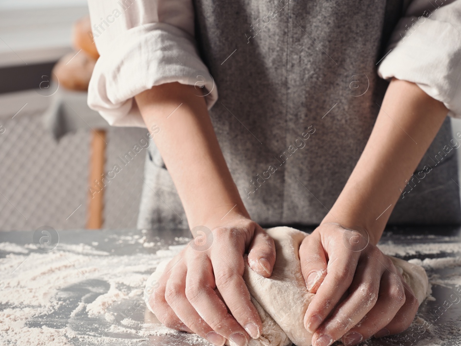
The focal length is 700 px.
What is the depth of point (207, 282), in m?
0.531
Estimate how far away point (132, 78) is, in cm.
64.5
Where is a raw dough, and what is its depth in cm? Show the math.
Pixel: (292, 293)
Edges: (148, 306), (426, 274)
Span in pixels = √((426 - 148)² + (306 - 274)²) = 280 px
True span ≈ 21.5 cm
Depth = focal length · true span / span in pixels = 700 · 21.5 / 280 = 53.8 cm
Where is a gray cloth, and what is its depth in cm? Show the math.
Pixel: (71, 114)
Edges: (44, 112), (107, 122)
Span in pixels = √((107 - 44)² + (122 - 112)²) = 64 px
True span ≈ 13.0 cm
Depth = focal length · true span / span in pixels = 700 · 13.0 / 64 = 142.2 cm
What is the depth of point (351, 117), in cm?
73.4
